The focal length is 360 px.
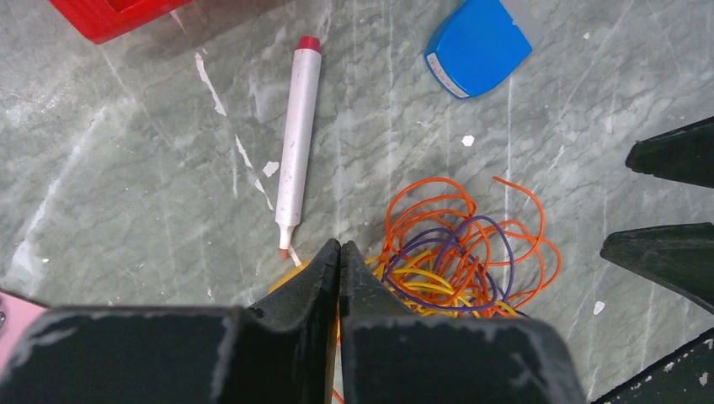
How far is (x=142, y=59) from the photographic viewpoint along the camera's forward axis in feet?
0.545

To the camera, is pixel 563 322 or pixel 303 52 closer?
pixel 303 52

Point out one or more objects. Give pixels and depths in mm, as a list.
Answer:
- blue eraser [476, 46]: 180 mm
- white marker [295, 144]: 179 mm

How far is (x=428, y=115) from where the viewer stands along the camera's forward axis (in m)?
0.202

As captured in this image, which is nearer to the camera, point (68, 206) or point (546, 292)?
point (68, 206)

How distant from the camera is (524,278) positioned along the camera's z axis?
0.236 m

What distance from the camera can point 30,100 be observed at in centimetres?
15.9

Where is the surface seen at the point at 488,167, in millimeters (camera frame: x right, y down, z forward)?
(79, -22, 217)

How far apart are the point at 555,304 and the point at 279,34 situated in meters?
0.241

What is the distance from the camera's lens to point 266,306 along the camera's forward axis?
8.0 centimetres

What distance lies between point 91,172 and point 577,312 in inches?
12.02

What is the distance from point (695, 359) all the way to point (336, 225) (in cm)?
31.7

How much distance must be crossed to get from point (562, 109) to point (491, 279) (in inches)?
4.46

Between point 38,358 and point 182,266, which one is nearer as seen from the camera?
point 38,358

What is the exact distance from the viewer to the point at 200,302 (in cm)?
19.2

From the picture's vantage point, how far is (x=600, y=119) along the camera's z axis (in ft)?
0.752

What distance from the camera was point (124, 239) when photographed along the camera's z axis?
178mm

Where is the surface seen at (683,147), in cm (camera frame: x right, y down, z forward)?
(13.4, -2.3, 14.7)
